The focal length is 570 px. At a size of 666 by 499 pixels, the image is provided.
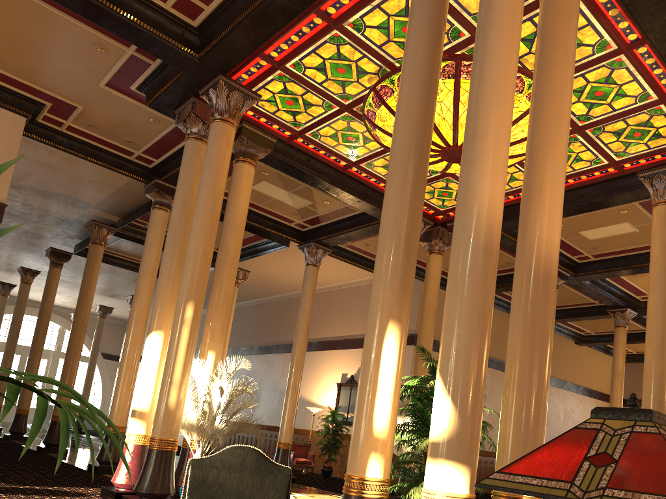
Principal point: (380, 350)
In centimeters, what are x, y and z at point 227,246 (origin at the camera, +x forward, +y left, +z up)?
(884, 236, 162)

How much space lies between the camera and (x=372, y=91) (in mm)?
8018

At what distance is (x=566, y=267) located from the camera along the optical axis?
14036 mm

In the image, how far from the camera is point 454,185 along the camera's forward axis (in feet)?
35.5

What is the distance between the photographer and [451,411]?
3807 millimetres

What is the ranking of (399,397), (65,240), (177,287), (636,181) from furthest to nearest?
(65,240)
(636,181)
(177,287)
(399,397)

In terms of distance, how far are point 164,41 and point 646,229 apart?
31.6 ft

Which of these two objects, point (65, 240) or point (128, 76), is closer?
point (128, 76)

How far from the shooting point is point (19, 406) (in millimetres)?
16827

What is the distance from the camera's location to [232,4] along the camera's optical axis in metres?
6.80

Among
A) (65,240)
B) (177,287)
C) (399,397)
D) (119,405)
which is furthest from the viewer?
(65,240)

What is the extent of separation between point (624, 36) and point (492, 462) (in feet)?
45.5

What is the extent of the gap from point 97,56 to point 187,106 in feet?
4.58

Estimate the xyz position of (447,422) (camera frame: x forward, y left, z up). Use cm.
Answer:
(380, -48, -48)

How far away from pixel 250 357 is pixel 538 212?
19049 mm

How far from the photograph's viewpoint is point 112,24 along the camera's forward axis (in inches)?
277

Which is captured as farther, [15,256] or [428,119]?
[15,256]

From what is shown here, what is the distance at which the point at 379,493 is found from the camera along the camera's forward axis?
4.32 meters

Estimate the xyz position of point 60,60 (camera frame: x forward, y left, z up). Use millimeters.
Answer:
(8397, 4774, 4312)

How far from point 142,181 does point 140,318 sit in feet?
9.54

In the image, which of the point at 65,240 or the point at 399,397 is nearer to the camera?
the point at 399,397

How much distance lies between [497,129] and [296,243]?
12.1 metres

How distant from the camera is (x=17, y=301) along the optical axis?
20.4 m
